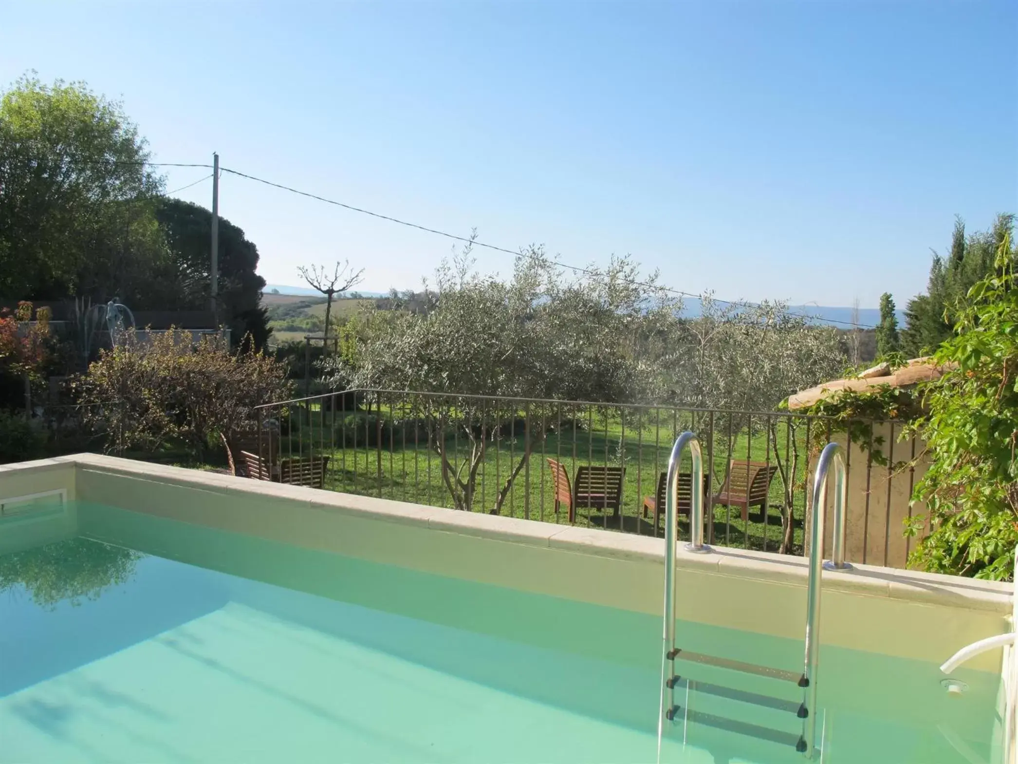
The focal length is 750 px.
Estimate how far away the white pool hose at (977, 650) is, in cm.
238.3
